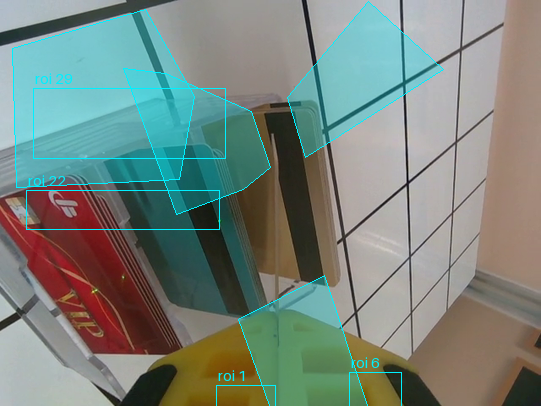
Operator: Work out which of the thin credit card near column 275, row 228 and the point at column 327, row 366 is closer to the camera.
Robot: The point at column 327, row 366 is nearer the lens.
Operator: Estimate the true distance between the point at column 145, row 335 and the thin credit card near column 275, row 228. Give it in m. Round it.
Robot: 0.07 m or so.
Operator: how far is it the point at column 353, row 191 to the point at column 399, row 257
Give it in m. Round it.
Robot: I get 0.13 m.
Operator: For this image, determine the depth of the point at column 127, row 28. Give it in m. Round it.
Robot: About 0.14 m.
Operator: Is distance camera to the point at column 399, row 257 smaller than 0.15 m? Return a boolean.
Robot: False
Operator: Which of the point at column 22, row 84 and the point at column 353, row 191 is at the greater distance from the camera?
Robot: The point at column 353, row 191 sits farther back.
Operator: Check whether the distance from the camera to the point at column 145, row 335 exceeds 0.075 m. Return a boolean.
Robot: True
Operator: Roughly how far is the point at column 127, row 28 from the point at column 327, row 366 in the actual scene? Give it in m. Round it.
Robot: About 0.15 m apart.
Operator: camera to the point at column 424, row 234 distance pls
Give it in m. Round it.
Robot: About 0.40 m from the camera.
